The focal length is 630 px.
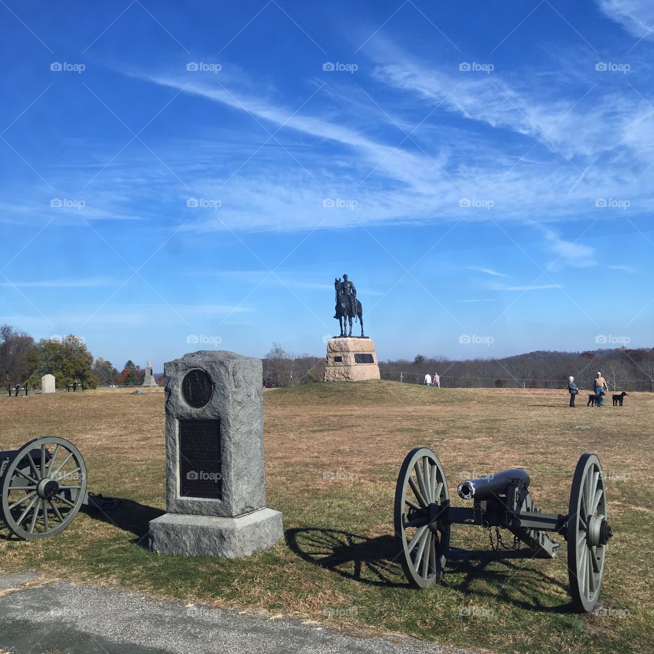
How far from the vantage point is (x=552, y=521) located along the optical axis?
4922mm

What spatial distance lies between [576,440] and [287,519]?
9374 millimetres

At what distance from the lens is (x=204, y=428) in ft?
21.2

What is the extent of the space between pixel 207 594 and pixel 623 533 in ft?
15.4

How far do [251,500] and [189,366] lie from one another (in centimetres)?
154

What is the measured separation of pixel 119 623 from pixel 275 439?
11.6 meters

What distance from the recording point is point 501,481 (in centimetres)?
516

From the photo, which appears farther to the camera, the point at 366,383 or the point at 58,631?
the point at 366,383

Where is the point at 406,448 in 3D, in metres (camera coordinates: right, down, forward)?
(1.77, 2.72, 14.02)

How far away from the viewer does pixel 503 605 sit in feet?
16.5

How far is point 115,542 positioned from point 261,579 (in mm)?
2241

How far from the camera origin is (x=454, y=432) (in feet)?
54.5

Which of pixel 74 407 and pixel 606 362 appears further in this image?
pixel 606 362

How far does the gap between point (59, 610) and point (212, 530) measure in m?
1.60

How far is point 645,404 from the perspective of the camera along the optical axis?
2556 centimetres

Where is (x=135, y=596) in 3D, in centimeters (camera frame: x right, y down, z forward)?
(-160, 226, 527)

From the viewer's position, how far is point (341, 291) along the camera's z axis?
32.2m

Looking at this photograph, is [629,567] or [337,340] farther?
[337,340]

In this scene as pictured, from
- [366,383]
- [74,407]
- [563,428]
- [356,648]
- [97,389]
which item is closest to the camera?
[356,648]

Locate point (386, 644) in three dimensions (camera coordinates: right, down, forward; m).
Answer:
(0.41, 2.19, 4.33)

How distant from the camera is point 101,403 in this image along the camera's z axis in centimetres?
2644

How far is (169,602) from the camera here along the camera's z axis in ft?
16.8

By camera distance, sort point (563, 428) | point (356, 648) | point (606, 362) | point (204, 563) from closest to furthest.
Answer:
point (356, 648) → point (204, 563) → point (563, 428) → point (606, 362)
